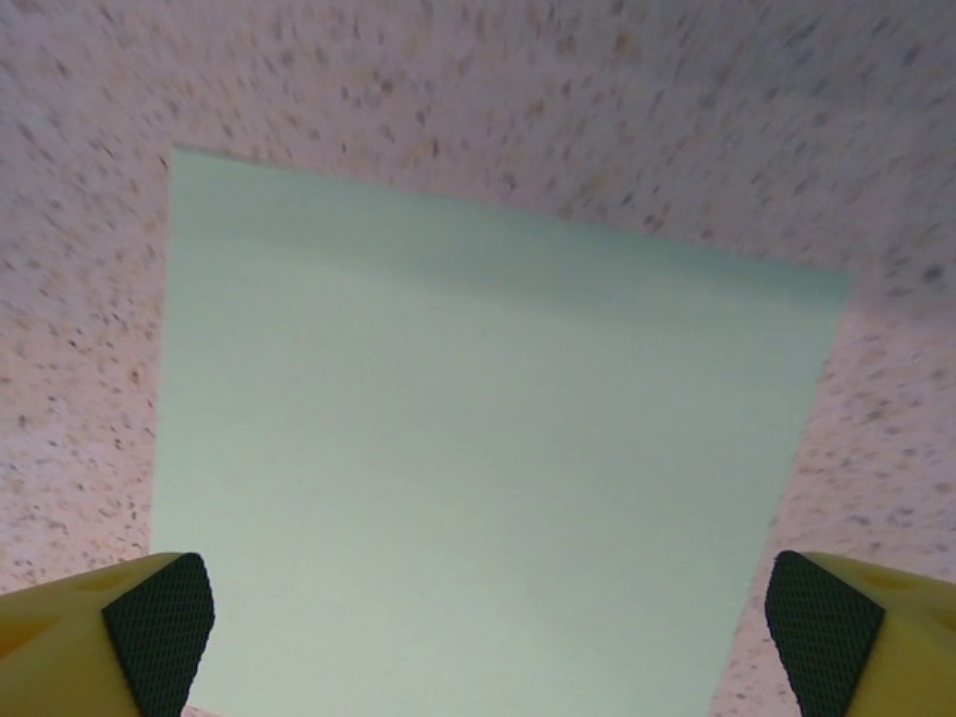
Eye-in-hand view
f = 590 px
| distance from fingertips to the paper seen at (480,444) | 8 centimeters |
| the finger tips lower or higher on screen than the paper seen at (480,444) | lower |
